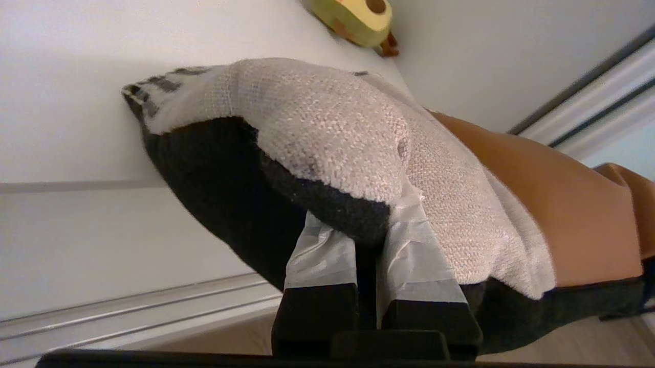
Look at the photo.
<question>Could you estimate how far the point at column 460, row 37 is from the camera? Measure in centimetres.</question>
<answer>64.6</answer>
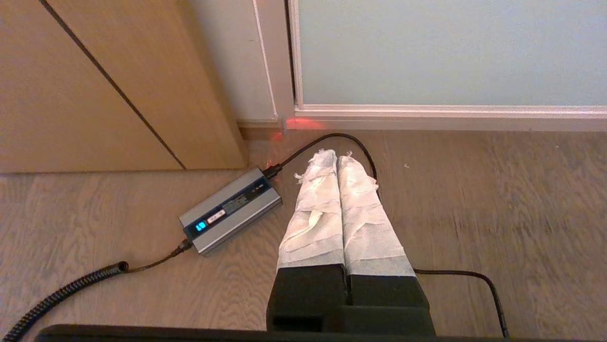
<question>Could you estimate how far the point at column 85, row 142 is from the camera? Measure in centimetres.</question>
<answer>66.0</answer>
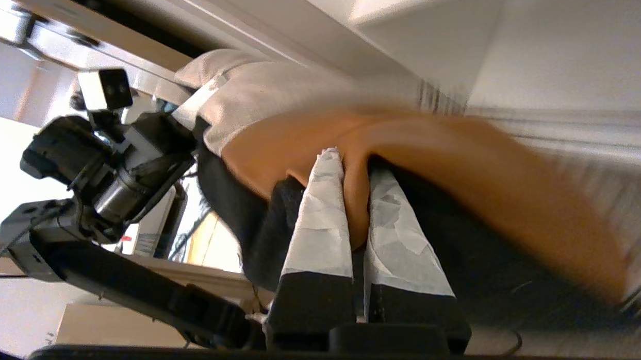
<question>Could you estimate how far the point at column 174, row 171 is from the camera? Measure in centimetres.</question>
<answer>36.8</answer>
